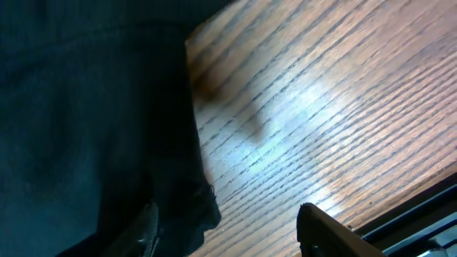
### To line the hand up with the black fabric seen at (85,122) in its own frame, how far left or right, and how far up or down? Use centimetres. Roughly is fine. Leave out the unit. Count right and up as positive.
-6, 3

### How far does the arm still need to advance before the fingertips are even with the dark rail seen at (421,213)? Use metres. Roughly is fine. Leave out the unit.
0.04

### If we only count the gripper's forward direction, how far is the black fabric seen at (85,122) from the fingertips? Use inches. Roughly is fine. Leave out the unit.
1

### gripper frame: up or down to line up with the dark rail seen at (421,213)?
down

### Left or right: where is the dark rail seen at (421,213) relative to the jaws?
right

